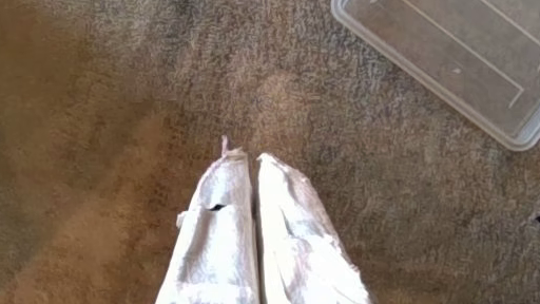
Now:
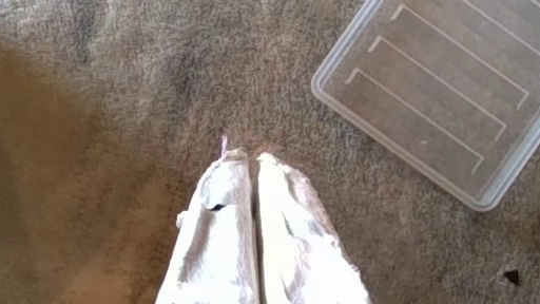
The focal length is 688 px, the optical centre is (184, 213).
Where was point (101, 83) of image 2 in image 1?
[90, 3]
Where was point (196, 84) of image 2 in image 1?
[199, 4]
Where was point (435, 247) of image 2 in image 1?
[462, 188]
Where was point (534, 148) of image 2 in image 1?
out of view
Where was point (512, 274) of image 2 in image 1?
out of view
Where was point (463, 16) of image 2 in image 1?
out of view
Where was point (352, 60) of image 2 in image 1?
out of view
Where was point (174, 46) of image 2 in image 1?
out of view
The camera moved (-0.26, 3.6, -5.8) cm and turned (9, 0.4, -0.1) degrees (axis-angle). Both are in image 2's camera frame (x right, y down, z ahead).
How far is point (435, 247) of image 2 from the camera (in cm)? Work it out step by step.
Match in image 1: (462, 188)
Lens distortion: small
Corrected for the turn = (462, 188) rotated by (-9, -0.4, 0.1) degrees = (458, 297)
Parallax in y = 297 - 247 = 50 px
Pixels from centre = 297 - 213 = 84 px
Depth = (focal length * move down - pixels from centre * move ahead) / parallax = (688 * 3.6 - 84 * (-5.8)) / 50 = (2476.8 - (-487.2)) / 50 = 2964 / 50 = 59.3 cm
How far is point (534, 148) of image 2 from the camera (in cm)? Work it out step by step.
Match in image 1: out of view, so can't triangulate
Depth by eye ≈ 57.0 cm
